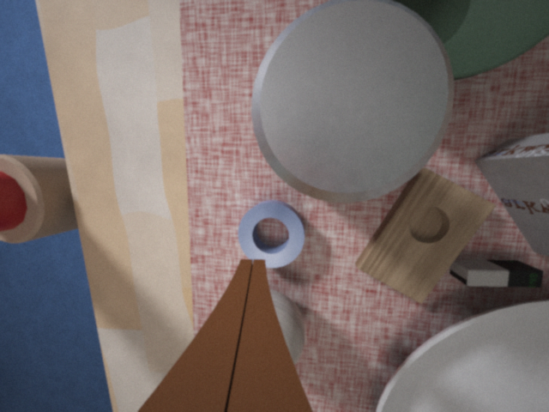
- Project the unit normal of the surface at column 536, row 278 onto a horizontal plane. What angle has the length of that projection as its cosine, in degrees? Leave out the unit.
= 90
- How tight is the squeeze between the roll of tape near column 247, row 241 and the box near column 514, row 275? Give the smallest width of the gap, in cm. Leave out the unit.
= 12.7
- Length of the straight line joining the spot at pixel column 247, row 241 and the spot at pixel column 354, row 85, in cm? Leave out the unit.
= 14.8
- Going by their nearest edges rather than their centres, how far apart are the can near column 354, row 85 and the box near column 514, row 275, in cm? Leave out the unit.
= 11.5
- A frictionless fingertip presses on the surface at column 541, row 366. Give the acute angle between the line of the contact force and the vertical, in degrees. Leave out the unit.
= 0
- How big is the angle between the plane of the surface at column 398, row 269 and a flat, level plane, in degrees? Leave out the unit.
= 0
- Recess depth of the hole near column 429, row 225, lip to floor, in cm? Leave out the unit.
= 1.0
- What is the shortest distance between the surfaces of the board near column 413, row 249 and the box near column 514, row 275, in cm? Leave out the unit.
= 0.5
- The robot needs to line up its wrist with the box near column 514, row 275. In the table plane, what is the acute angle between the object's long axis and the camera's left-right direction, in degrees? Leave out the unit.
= 3
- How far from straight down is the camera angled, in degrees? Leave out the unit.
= 11
